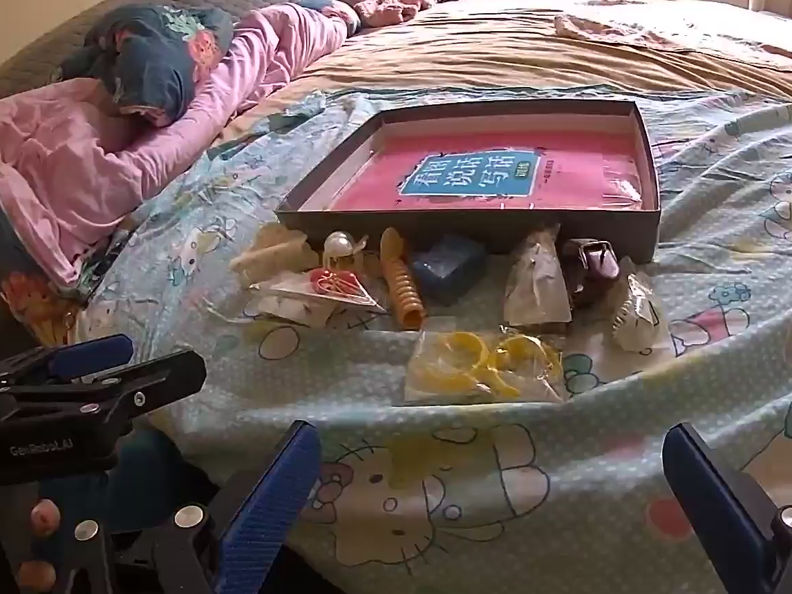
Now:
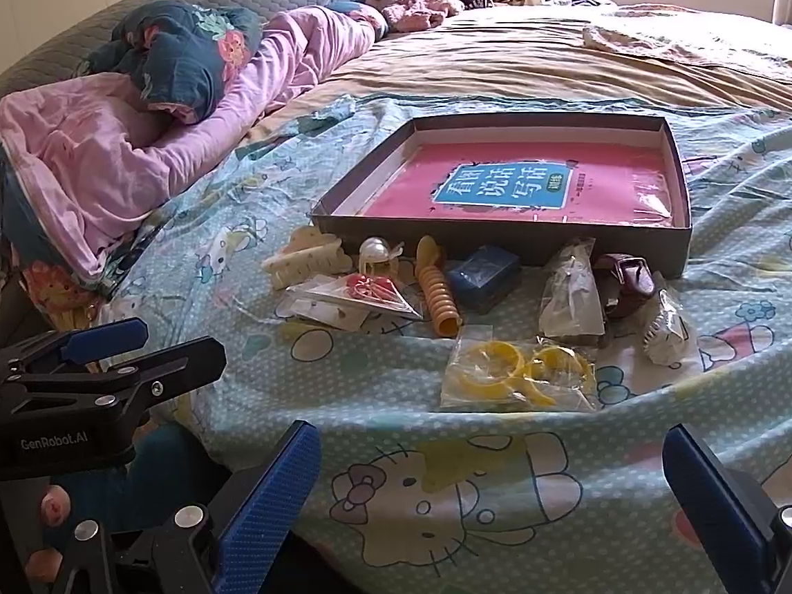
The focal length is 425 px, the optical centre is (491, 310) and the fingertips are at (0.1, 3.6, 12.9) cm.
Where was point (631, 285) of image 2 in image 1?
[595, 270]
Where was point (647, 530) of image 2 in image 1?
[620, 523]
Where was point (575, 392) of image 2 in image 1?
[540, 382]
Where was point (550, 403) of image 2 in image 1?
[515, 393]
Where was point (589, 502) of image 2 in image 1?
[557, 495]
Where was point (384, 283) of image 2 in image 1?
[347, 277]
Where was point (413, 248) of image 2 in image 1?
[377, 240]
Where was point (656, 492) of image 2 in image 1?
[627, 484]
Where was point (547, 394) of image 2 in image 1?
[512, 384]
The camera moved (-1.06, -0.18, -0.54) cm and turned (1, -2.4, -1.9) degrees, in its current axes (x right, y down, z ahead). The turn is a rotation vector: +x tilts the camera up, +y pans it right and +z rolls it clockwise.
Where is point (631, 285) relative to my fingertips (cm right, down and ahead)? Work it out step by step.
In image 1: (595, 270)
Lens distortion: too large to triangulate
Depth by eye ≈ 20.3 cm
Right of the camera ≈ 7.0 cm
Down from the camera ≈ -1.2 cm
From the fingertips = (right, down, depth) - fingertips = (7.0, -1.2, 20.3) - (0.1, 3.6, 12.9) = (6.9, -4.8, 7.4) cm
Between the fingers? no
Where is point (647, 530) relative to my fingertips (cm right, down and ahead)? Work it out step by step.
In image 1: (620, 523)
Lens distortion: too large to triangulate
Depth by eye ≈ 16.0 cm
Right of the camera ≈ 6.9 cm
Down from the camera ≈ 9.7 cm
From the fingertips = (right, down, depth) - fingertips = (6.9, 9.7, 16.0) - (0.1, 3.6, 12.9) = (6.8, 6.1, 3.1) cm
Between the fingers? no
